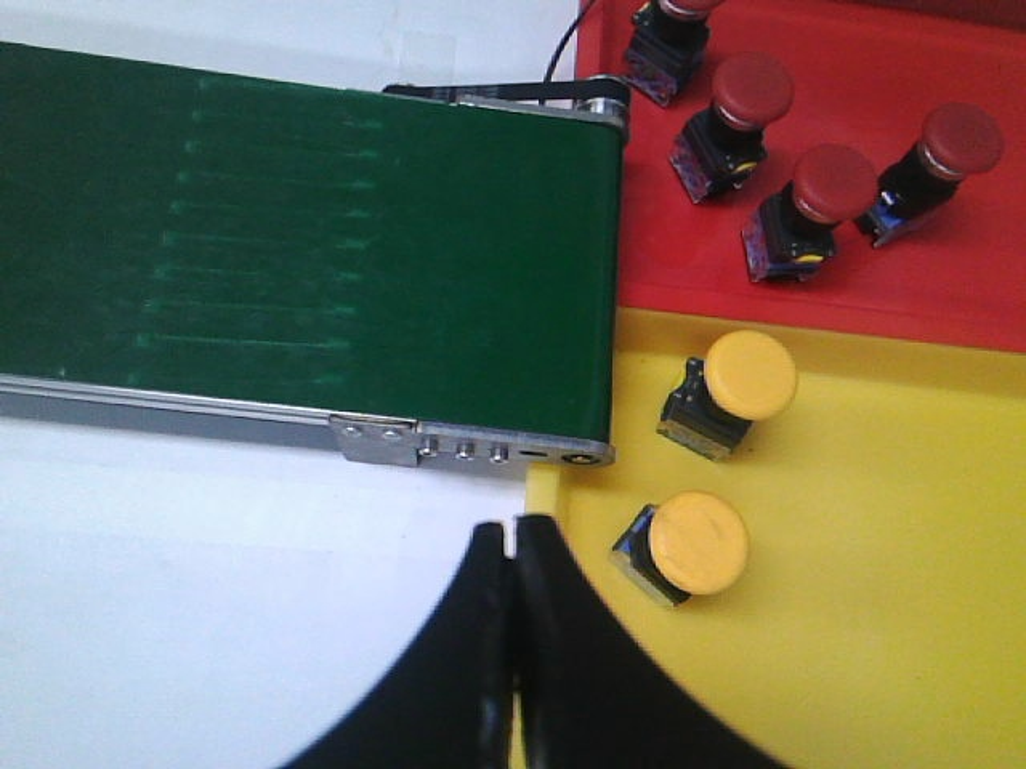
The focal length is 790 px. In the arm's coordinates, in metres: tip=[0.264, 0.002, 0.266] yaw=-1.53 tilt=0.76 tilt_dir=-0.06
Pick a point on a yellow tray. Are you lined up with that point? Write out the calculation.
Yellow tray: at (863, 648)
Going straight down, the gripper lands at: (473, 659)
Offset right in the picture: about 0.175 m
Offset up in the picture: about 0.003 m
Picture right, in the arm's axes = (cos(yaw), sin(yaw)) = (cos(-1.53), sin(-1.53)) = (0.041, -0.999)
Picture up, in the arm's axes = (-sin(yaw), cos(yaw)) = (0.999, 0.041)
Move = offset right * picture right + offset up * picture up = 0.175 * (0.041, -0.999) + 0.003 * (0.999, 0.041) = (0.010, -0.175) m
Target = tip + move = (0.264, 0.002) + (0.010, -0.175) = (0.274, -0.173) m
Length of the move = sqrt(0.010^2 + (-0.175)^2) = 0.175 m
Lined up (within 0.02 m)? 0.175 >= 0.02, so no
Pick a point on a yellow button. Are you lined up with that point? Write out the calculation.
Yellow button: at (749, 369)
Going straight down, the gripper lands at: (473, 659)
Offset right in the picture: about 0.108 m
Offset up in the picture: about 0.105 m
Picture right, in the arm's axes = (cos(yaw), sin(yaw)) = (cos(-1.53), sin(-1.53)) = (0.041, -0.999)
Picture up, in the arm's axes = (-sin(yaw), cos(yaw)) = (0.999, 0.041)
Move = offset right * picture right + offset up * picture up = 0.108 * (0.041, -0.999) + 0.105 * (0.999, 0.041) = (0.109, -0.104) m
Target = tip + move = (0.264, 0.002) + (0.109, -0.104) = (0.373, -0.102) m
Length of the move = sqrt(0.109^2 + (-0.104)^2) = 0.151 m
Lined up (within 0.02 m)? 0.151 >= 0.02, so no
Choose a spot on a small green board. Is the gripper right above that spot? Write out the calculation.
Small green board: at (265, 249)
Going straight down, the gripper lands at: (473, 659)
Offset right in the picture: about -0.088 m
Offset up in the picture: about 0.155 m
Picture right, in the arm's axes = (cos(yaw), sin(yaw)) = (cos(-1.53), sin(-1.53)) = (0.041, -0.999)
Picture up, in the arm's axes = (-sin(yaw), cos(yaw)) = (0.999, 0.041)
Move = offset right * picture right + offset up * picture up = -0.088 * (0.041, -0.999) + 0.155 * (0.999, 0.041) = (0.151, 0.094) m
Target = tip + move = (0.264, 0.002) + (0.151, 0.094) = (0.415, 0.096) m
Length of the move = sqrt(0.151^2 + 0.094^2) = 0.178 m
Lined up (within 0.02 m)? 0.178 >= 0.02, so no
